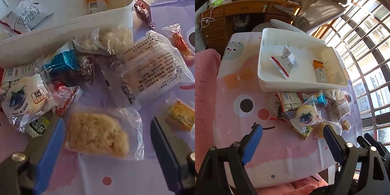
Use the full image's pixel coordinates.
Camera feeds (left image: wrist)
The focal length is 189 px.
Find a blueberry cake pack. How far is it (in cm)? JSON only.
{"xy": [26, 98], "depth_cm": 23.9}
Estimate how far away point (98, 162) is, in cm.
24.1
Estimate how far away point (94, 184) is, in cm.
22.6
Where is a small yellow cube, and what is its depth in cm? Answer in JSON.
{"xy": [182, 114], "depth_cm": 23.7}
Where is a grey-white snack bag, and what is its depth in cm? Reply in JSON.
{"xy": [27, 16], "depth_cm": 34.3}
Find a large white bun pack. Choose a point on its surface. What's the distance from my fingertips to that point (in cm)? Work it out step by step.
Where the fingertips would meet: at (108, 123), depth ~ 12.9 cm
Large white bun pack: at (152, 65), depth ~ 24.9 cm
Forward = object depth - fingertip depth = 24.9 - 12.9 = 12.0 cm
Right of the fingertips ~ 6.1 cm
Down from the fingertips ~ -4.4 cm
Total distance = sqrt(forward**2 + right**2 + down**2) = sqrt(12.0**2 + 6.1**2 + (-4.4)**2) = 14.2 cm
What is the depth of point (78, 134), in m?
0.236
